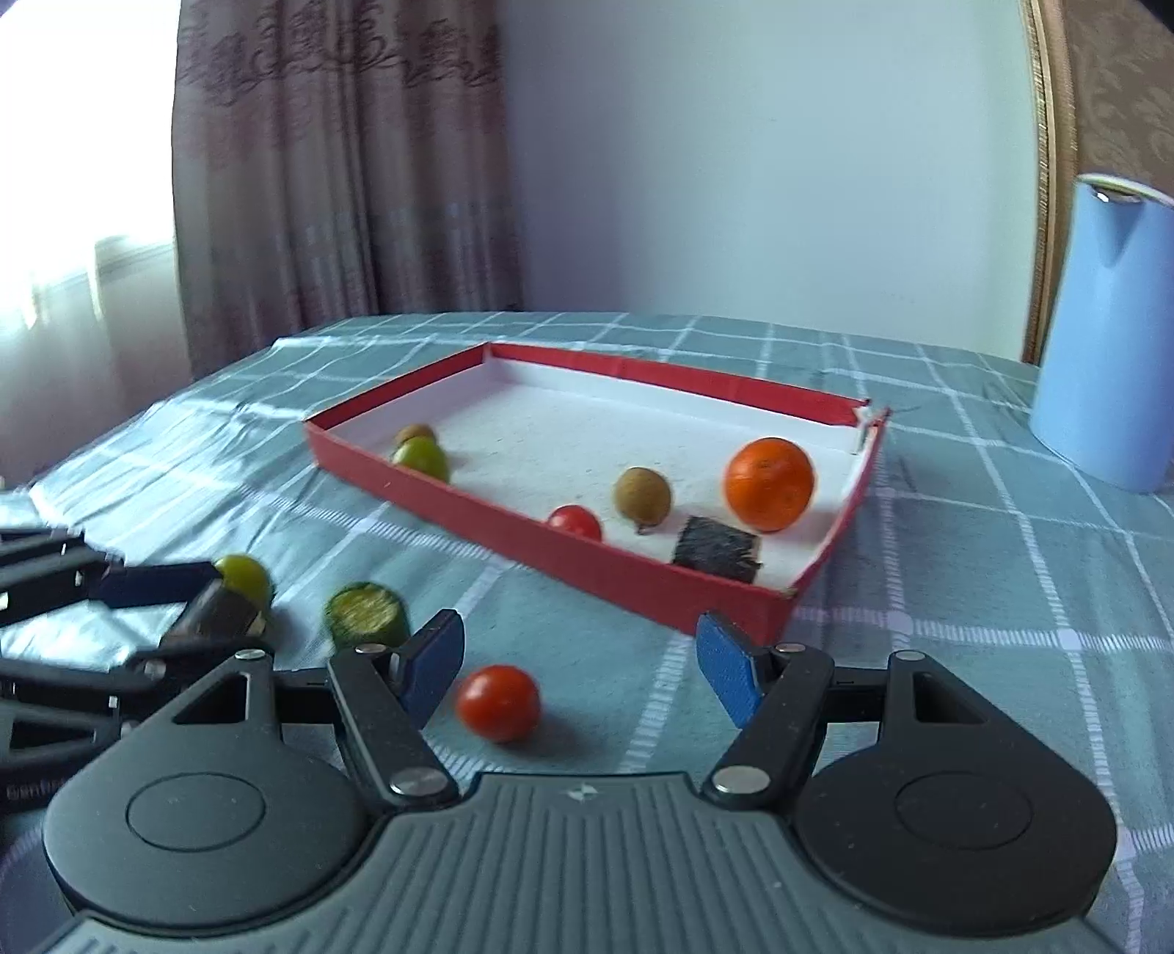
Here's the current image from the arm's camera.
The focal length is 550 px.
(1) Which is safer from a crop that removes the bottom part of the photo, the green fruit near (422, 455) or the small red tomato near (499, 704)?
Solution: The green fruit.
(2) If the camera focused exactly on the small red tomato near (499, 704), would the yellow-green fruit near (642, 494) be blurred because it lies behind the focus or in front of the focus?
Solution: Behind the focus.
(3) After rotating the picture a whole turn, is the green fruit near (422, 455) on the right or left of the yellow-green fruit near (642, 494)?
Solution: Left.
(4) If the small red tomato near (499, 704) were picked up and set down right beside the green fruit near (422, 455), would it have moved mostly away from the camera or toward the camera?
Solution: Away from the camera.
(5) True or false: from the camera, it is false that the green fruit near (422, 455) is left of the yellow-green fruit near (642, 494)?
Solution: False.
